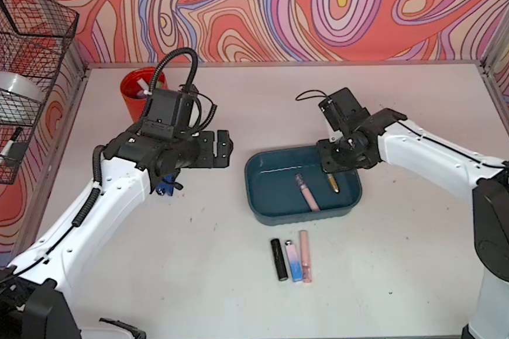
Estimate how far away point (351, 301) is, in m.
0.829
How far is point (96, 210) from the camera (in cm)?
49.2
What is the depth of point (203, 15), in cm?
114.4
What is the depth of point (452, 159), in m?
0.562
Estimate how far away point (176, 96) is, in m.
0.631
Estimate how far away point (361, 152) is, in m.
0.687
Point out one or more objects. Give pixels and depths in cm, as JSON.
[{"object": "pink blue gradient lipstick", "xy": [295, 264], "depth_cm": 85.7}, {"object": "black lipstick tube", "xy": [280, 264], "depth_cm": 85.8}]
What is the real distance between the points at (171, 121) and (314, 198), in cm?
44.1
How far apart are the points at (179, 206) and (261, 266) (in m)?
0.230
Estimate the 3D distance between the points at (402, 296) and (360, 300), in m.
0.086
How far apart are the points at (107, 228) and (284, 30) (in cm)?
80.9
